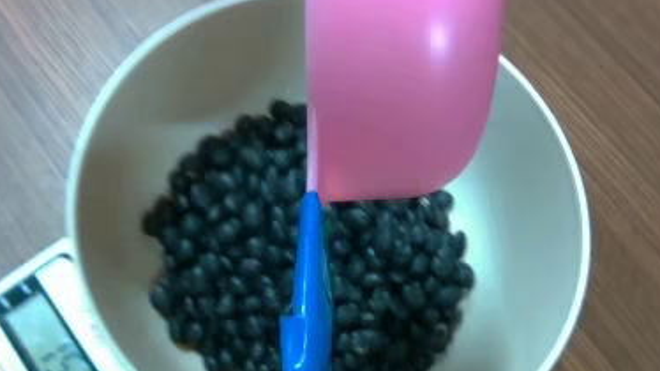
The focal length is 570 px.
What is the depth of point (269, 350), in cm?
21.8
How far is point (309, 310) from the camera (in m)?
0.090
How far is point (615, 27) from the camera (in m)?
0.348
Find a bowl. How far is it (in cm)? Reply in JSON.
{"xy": [205, 73], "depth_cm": 21.9}
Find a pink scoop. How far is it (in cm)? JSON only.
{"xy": [401, 6], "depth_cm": 10.2}
